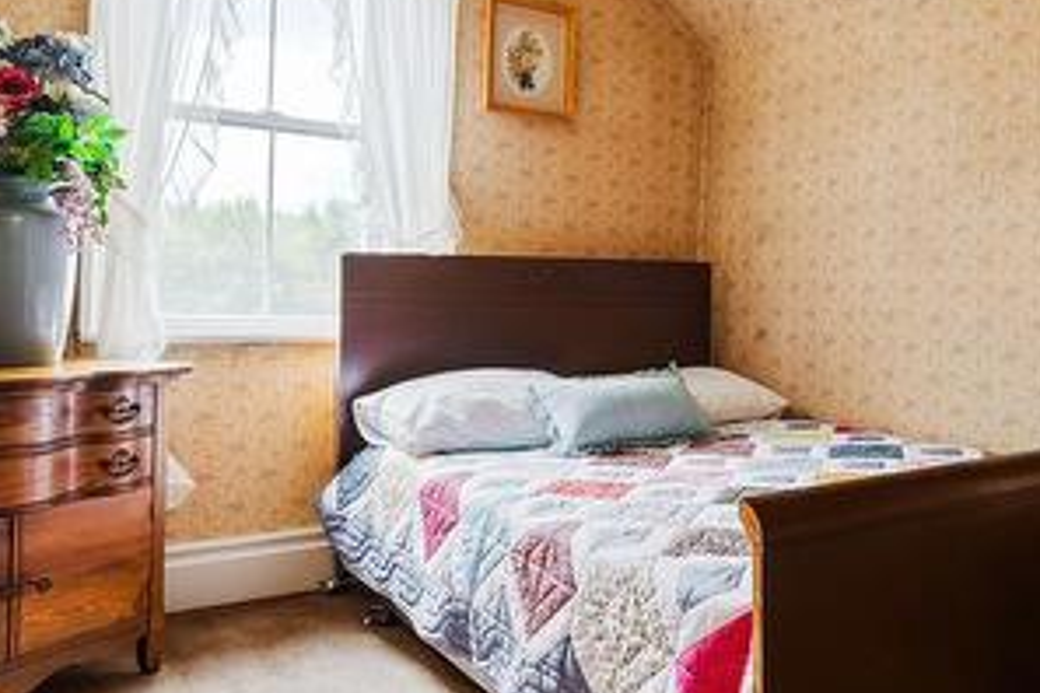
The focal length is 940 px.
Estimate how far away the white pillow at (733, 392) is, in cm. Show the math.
Endpoints: (679, 371), (788, 404)
Physical size ≈ 40.1 cm
Size in the image = √((788 - 679)² + (404 - 371)²) = 114 px
Depth = focal length × physical size / size in the image = 940 × 40.1 / 114 = 330.6 cm
